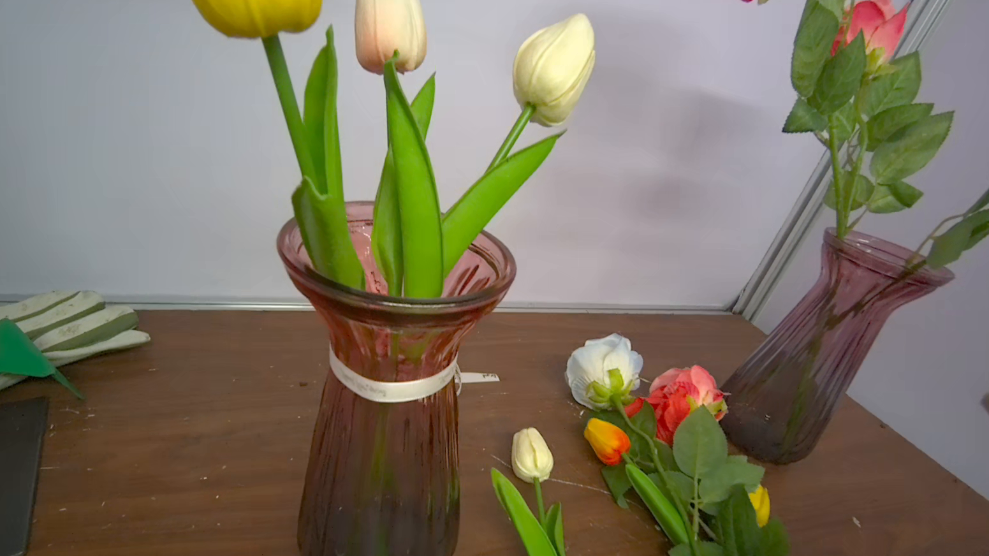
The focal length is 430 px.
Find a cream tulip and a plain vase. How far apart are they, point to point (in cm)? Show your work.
Cream tulip: pixel (388, 3), depth ≈ 18.9 cm
Plain vase: pixel (788, 386), depth ≈ 43.0 cm
Difference across the image ≈ 39.7 cm
Depth difference = 43.0 - 18.9 = 24.1 cm
Distance = √(difference across the image² + depth difference²) = √(39.7² + 24.1²) = 46.4 cm
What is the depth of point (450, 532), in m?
0.258
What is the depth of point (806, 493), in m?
0.439
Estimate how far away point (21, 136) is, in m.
0.390
